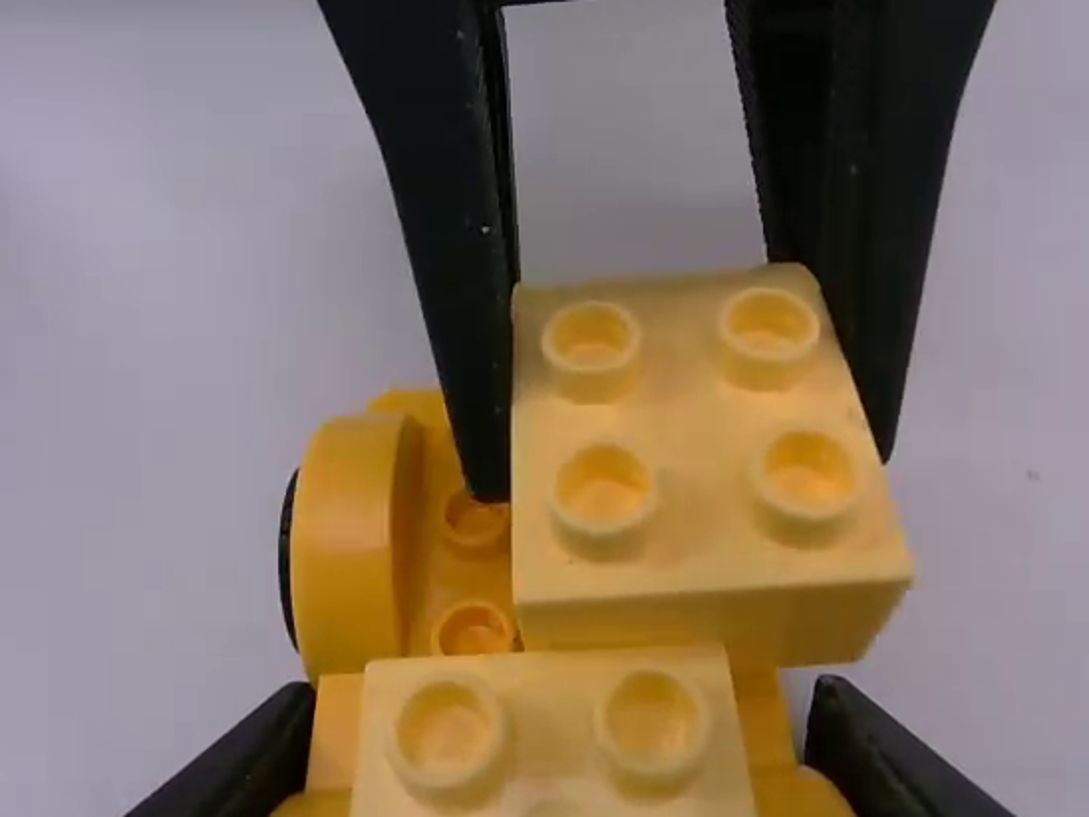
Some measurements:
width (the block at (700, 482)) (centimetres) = 3.3
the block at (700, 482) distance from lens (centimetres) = 7.0
